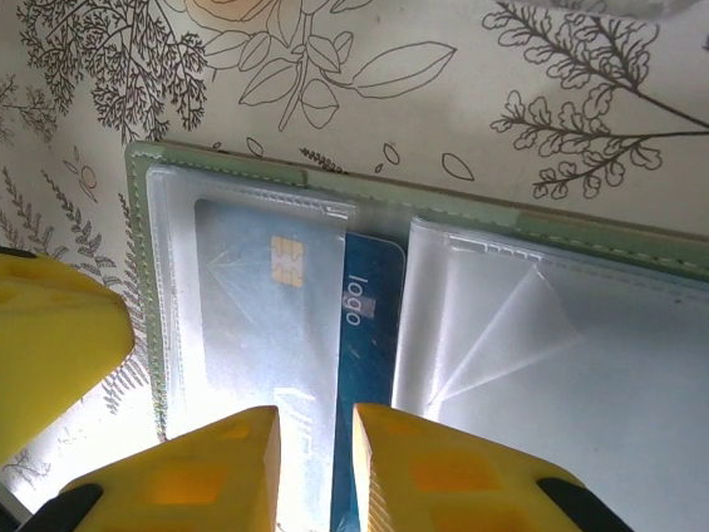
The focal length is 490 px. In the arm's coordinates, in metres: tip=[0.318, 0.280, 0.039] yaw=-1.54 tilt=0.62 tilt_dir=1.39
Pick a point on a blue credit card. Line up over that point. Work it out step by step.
Blue credit card: pixel (373, 261)
Spot straight below the gripper: (364, 381)
Offset right in the picture ≈ 0.001 m
Offset up in the picture ≈ 0.029 m
Picture right, in the arm's axes = (cos(yaw), sin(yaw)) = (cos(-1.54), sin(-1.54)) = (0.031, -1.000)
Picture up, in the arm's axes = (-sin(yaw), cos(yaw)) = (1.000, 0.031)
Move = offset right · picture right + offset up · picture up = 0.001 · (0.031, -1.000) + 0.029 · (1.000, 0.031) = (0.029, 0.000) m
Goal = tip + move = (0.318, 0.280) + (0.029, 0.000) = (0.347, 0.280) m
Distance to move = √(0.029² + 0.000²) = 0.029 m
Lined up already (within 0.02 m)? 0.029 ≥ 0.02, so no
